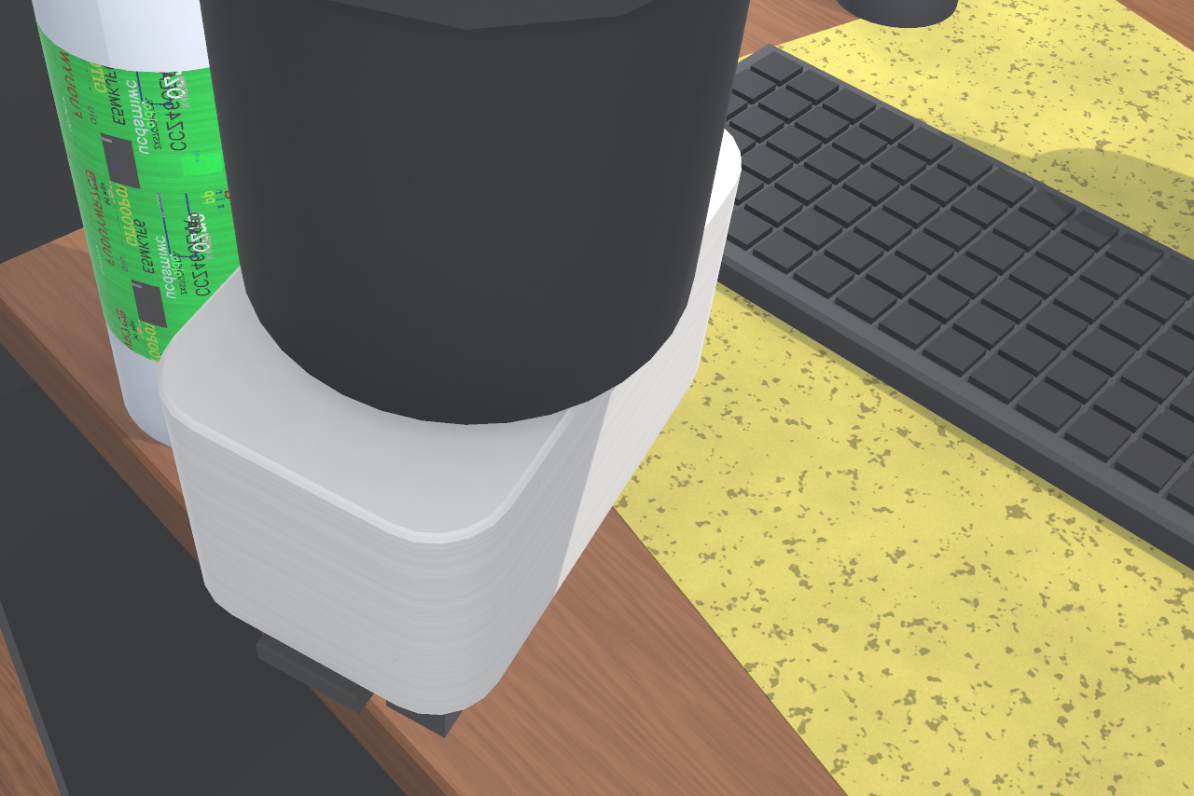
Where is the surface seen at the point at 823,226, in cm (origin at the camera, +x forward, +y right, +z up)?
(59.9, 8.6, 6.5)

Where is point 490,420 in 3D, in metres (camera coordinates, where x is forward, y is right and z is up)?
(0.227, -0.015, -0.003)

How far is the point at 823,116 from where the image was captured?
65.0 cm

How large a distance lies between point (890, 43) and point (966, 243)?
0.161 m

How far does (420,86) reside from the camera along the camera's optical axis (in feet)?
0.575

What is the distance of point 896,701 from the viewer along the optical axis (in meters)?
0.470

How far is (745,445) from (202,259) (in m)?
0.191

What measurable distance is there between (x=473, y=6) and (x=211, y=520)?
0.372 ft

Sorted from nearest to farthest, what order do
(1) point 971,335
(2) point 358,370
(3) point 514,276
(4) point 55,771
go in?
(3) point 514,276
(2) point 358,370
(1) point 971,335
(4) point 55,771

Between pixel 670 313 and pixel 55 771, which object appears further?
pixel 55 771

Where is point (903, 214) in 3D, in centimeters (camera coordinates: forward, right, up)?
(60.7, 11.7, 7.0)

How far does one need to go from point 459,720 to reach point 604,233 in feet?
0.931

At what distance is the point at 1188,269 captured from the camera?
1.942 feet

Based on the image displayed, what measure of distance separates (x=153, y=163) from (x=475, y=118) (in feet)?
0.936

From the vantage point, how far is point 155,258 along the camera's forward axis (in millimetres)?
466

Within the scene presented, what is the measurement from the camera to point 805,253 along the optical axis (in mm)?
587

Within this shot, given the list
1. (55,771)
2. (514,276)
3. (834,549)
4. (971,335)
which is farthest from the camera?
(55,771)

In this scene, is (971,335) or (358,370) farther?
(971,335)

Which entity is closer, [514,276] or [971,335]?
[514,276]

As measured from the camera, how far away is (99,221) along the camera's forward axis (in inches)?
18.36

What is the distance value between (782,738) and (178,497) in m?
0.208

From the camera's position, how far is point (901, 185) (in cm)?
62.4

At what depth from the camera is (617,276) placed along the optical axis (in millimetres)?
211
